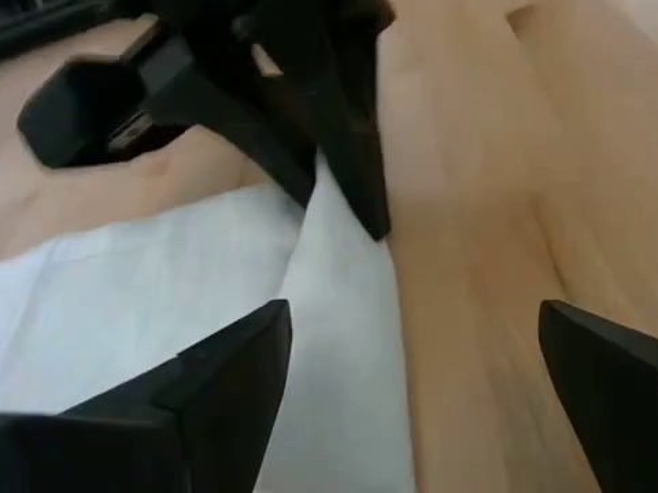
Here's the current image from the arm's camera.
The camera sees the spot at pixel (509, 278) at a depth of 129 millimetres.
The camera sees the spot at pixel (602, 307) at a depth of 113 millimetres.
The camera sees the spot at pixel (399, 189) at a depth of 171 millimetres.
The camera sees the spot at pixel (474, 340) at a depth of 119 millimetres.
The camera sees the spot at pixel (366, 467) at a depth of 109 millimetres.
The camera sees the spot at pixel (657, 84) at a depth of 157 millimetres.
